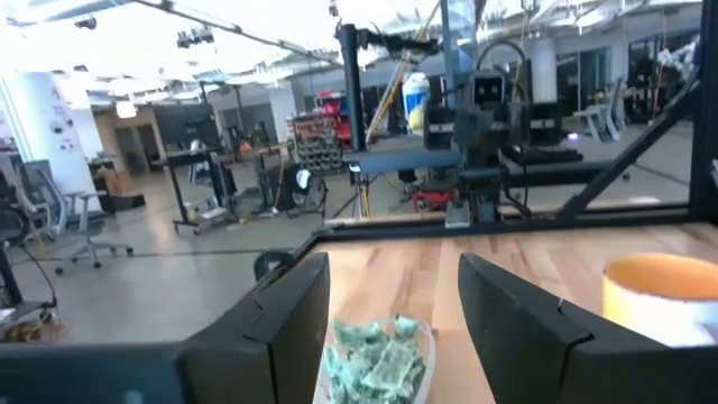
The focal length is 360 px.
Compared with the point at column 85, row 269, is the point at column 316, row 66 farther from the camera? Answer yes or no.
Yes.
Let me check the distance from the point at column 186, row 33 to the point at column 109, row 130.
I get 153 cm.
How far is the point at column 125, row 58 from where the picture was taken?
That's 407 cm.
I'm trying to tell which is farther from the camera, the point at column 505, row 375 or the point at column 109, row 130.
The point at column 109, row 130 is more distant.
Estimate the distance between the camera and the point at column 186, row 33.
About 406 cm.
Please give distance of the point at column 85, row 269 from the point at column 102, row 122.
~209 cm
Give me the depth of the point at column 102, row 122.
The point at column 102, row 122 sits about 431 cm away.
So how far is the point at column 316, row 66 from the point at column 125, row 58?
~216 cm
